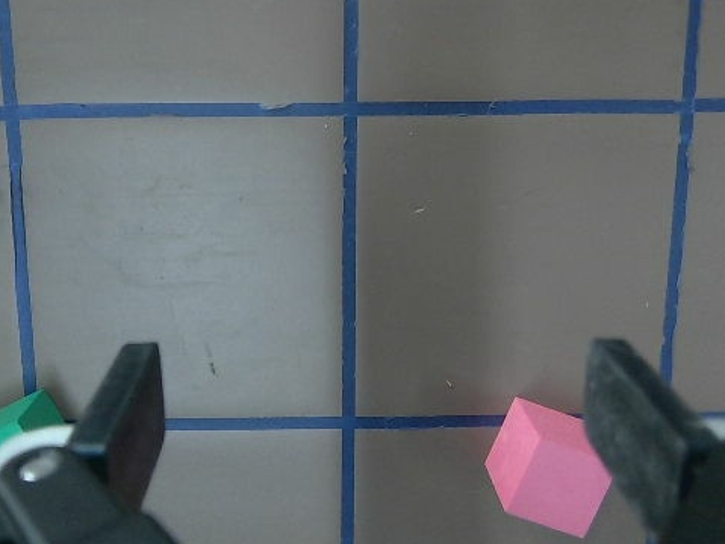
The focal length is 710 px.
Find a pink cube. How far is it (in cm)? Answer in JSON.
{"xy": [550, 478], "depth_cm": 47.1}
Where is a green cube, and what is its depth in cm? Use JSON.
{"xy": [32, 412], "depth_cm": 50.2}
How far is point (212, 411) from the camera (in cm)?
53.3
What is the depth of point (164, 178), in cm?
50.4
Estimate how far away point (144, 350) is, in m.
0.136
